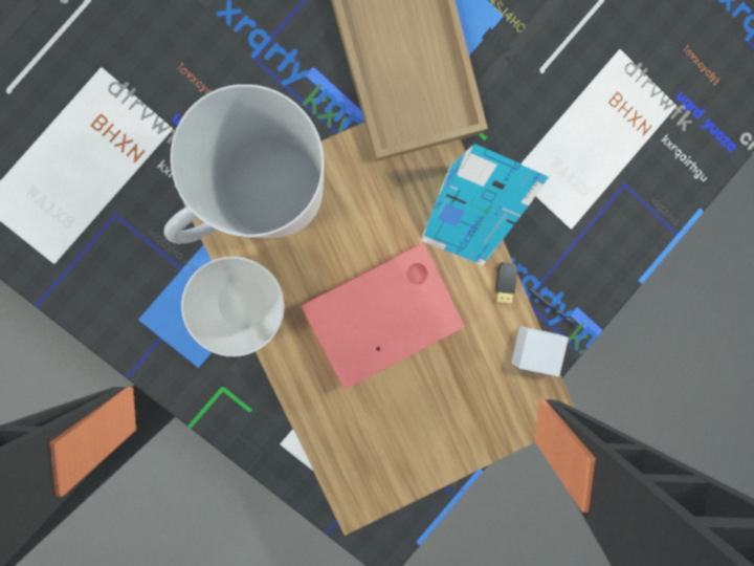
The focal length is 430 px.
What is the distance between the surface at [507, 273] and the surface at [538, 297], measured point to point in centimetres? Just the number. 4.0
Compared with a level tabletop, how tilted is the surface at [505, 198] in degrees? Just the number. 45
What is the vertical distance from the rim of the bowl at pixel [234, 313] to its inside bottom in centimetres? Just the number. 3.5
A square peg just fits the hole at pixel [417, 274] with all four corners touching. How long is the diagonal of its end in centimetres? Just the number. 2.0
